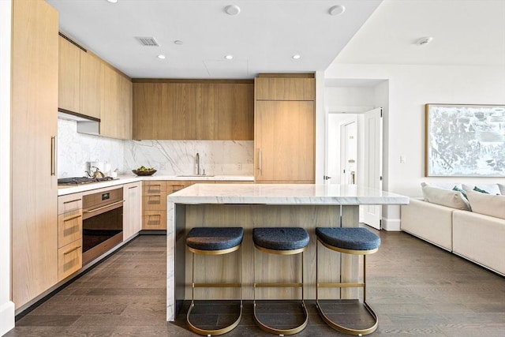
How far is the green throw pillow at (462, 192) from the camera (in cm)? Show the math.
Endpoints: (452, 188), (467, 199)
Actual span ≈ 26.2 cm
Span in the image = √((467 - 452)² + (199 - 188)²) = 19 px
Focal length ≈ 270 px
Depth = focal length · actual span / span in the image = 270 · 26.2 / 19 = 372.3 cm
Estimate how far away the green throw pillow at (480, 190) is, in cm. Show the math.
Endpoints: (473, 188), (488, 193)
Actual span ≈ 22.5 cm
Span in the image = √((488 - 473)² + (193 - 188)²) = 16 px
Depth = focal length · actual span / span in the image = 270 · 22.5 / 16 = 379.7 cm
